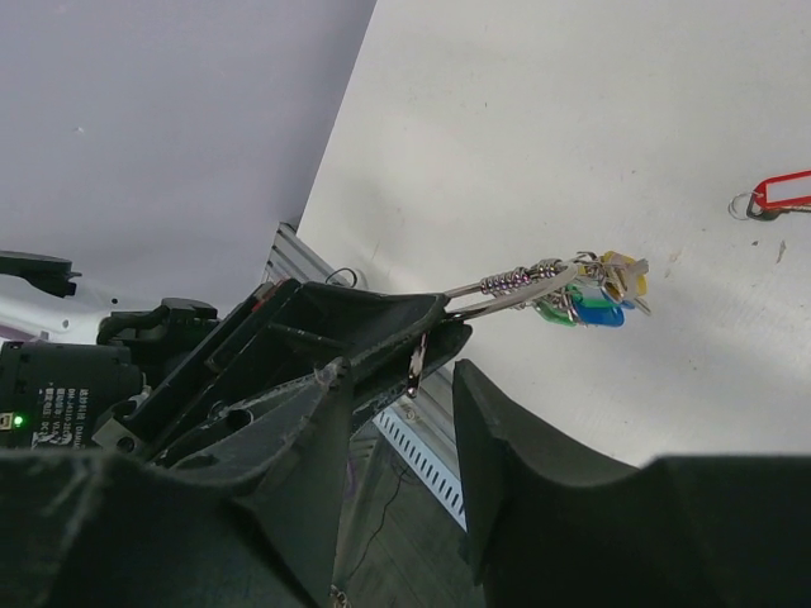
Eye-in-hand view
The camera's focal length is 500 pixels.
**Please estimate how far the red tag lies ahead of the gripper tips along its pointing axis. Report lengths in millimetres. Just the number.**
190

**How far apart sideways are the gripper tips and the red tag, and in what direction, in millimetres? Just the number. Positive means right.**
258

